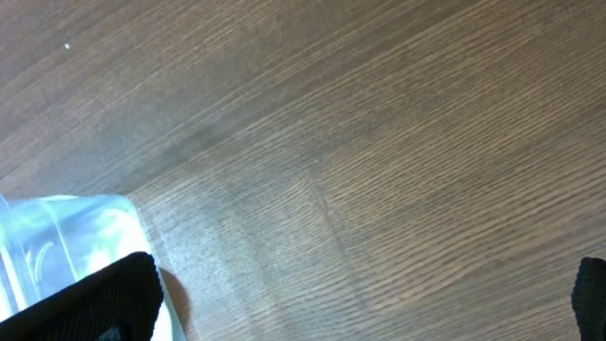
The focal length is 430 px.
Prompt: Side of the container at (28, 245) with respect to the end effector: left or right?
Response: Going by the photo, left.

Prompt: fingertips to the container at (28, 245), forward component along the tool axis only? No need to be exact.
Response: 18 centimeters more.

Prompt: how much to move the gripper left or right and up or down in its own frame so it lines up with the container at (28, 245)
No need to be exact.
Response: It's 26 centimeters left and 15 centimeters down.

